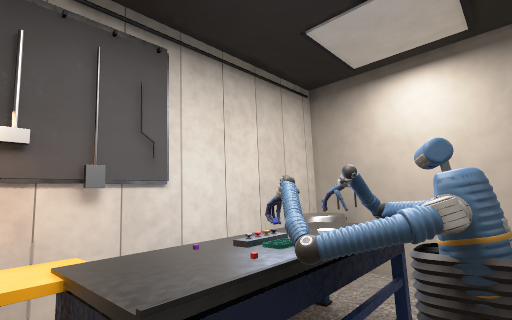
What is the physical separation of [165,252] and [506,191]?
366.5 centimetres

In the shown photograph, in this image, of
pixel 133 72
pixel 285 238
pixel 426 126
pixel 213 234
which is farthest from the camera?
pixel 426 126

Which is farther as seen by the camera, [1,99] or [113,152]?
[113,152]

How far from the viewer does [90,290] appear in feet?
3.326

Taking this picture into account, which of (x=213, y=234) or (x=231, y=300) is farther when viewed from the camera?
(x=213, y=234)

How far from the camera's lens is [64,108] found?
215.3 cm

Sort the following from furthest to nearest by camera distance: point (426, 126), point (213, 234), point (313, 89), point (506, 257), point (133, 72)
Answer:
point (313, 89)
point (426, 126)
point (213, 234)
point (133, 72)
point (506, 257)

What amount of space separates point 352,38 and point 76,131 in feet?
9.768

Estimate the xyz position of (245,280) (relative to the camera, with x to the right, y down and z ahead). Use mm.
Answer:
(-39, 447, 1046)

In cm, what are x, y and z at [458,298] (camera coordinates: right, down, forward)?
(78.1, 53.4, 108.7)

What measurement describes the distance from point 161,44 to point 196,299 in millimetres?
2727

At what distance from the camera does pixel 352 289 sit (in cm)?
341.6

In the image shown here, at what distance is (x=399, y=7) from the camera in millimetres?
2746

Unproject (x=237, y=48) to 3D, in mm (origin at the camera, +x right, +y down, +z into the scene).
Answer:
(-230, -1387, 3505)

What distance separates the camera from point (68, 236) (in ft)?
6.967

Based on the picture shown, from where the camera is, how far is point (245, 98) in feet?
12.383

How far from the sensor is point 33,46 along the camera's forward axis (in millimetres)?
2055

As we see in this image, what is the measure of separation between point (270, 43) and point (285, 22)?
429 mm

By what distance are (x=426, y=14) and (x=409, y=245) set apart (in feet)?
9.189

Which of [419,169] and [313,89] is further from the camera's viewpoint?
[313,89]

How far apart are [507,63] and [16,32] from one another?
4.744 metres

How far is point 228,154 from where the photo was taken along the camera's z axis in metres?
3.425

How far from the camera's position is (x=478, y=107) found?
3.380m
